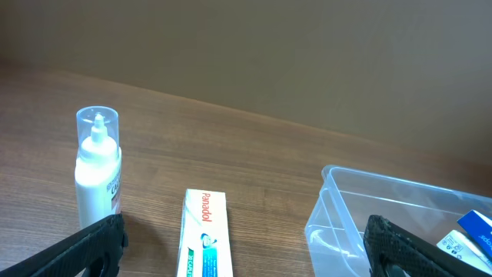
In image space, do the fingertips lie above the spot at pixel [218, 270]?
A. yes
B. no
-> A
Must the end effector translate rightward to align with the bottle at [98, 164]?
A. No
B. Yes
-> A
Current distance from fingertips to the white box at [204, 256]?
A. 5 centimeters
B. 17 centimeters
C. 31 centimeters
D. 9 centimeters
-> B
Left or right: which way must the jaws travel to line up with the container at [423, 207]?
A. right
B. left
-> A
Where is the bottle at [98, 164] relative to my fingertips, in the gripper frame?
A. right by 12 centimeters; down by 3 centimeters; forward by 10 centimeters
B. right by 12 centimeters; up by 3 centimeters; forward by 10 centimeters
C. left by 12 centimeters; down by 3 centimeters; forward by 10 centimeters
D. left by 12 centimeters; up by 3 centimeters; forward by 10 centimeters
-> C
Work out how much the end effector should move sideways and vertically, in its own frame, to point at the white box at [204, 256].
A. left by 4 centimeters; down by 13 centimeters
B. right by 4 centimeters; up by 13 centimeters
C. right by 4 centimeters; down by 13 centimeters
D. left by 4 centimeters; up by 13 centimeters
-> A
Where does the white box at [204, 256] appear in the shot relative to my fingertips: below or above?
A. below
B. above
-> A
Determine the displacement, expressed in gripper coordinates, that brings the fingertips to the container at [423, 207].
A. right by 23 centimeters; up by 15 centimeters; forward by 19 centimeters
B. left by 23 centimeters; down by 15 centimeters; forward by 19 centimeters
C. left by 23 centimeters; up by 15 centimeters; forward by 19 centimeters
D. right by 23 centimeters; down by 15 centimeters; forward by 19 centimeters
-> D
